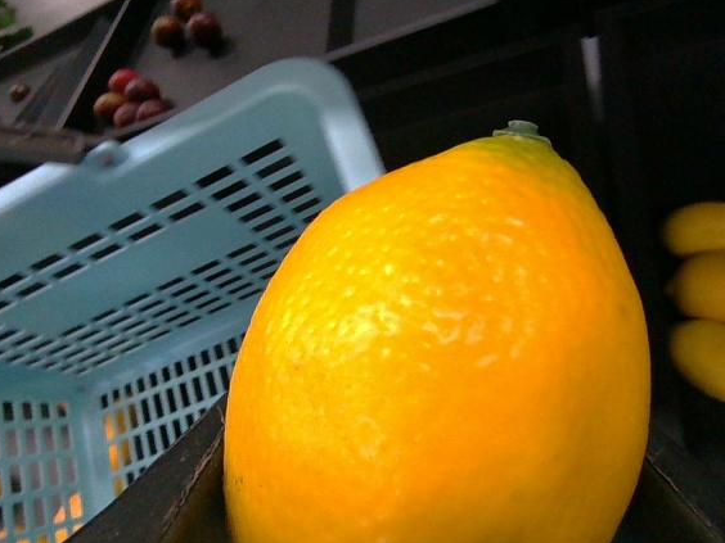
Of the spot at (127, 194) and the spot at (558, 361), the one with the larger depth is the spot at (127, 194).
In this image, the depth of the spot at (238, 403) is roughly seven centimetres.
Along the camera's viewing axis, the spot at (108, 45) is one hundred ten centimetres out.
